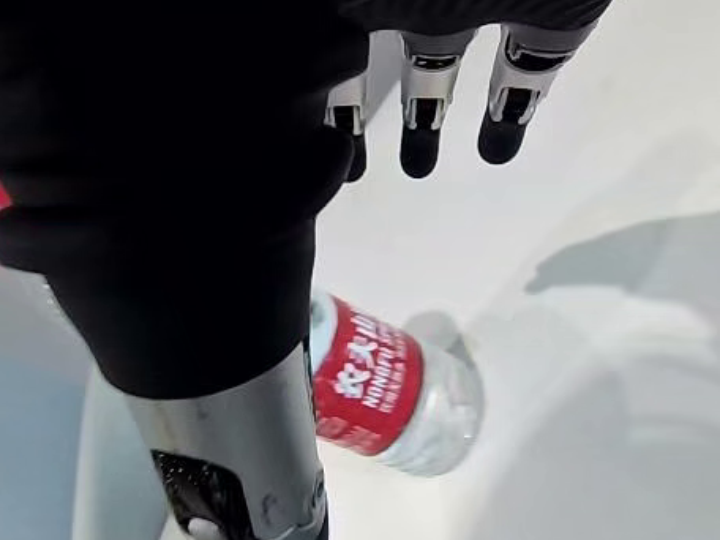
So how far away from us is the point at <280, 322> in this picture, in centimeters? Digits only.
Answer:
6
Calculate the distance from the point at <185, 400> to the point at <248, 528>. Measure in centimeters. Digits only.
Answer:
3
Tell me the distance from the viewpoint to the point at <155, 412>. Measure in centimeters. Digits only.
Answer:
6
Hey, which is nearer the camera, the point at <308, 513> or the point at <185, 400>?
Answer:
point at <185, 400>
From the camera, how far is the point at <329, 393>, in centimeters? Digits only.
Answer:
19
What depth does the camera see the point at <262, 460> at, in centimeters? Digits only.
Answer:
7
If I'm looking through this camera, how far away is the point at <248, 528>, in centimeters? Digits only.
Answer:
8
